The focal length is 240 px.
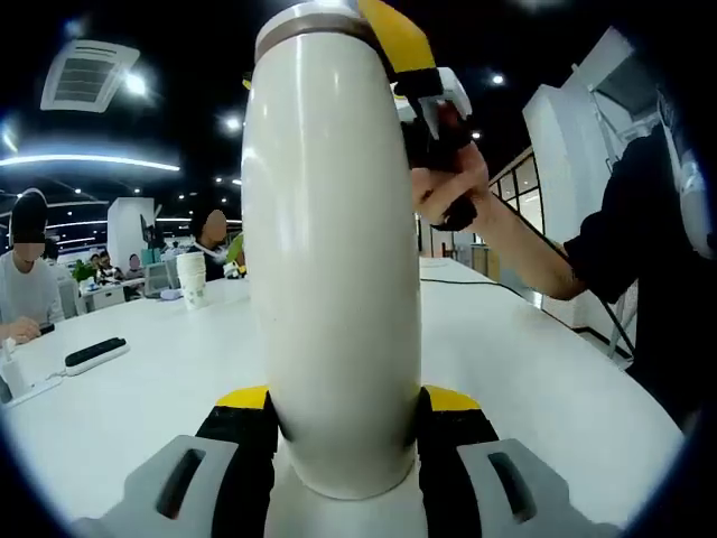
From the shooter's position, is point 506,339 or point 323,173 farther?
point 506,339

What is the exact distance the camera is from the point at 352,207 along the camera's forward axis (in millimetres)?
66

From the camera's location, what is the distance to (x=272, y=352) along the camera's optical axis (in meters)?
0.07

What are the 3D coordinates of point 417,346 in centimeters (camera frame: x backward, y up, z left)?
(-8.5, -2.6, -2.1)

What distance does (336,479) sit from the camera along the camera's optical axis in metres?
0.07

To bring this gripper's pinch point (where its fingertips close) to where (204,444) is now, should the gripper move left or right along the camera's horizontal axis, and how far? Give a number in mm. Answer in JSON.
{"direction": "left", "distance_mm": 46}

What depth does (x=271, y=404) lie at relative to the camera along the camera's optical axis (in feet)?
0.29

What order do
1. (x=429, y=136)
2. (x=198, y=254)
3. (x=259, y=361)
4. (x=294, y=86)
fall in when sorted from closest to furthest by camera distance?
(x=294, y=86) < (x=429, y=136) < (x=259, y=361) < (x=198, y=254)

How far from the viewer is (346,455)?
73 millimetres

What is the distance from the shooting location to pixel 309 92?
6.1 cm

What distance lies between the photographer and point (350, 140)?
0.06 meters

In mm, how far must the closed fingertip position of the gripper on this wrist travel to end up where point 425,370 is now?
104

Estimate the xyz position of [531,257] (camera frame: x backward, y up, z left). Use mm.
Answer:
(-240, 25, -212)

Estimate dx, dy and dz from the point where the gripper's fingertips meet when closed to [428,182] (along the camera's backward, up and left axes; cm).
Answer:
(-4.3, 12.3, -5.4)

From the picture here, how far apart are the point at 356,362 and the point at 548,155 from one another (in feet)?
12.42

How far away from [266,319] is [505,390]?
0.17 m

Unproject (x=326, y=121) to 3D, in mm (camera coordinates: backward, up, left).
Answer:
(-62, 49, 11)

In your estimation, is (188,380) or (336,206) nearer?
(336,206)

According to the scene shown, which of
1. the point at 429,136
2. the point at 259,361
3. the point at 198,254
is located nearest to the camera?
the point at 429,136

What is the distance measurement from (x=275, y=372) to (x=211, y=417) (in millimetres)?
34

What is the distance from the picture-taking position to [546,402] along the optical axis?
4.34 inches

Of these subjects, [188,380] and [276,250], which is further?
[188,380]

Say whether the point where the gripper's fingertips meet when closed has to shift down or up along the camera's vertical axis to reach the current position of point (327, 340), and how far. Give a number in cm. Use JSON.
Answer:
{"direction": "up", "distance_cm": 3.2}

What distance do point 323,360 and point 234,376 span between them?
181mm

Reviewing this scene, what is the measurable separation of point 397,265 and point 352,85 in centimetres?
6.5

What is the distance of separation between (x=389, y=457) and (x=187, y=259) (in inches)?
23.96

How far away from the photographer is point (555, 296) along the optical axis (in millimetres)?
270
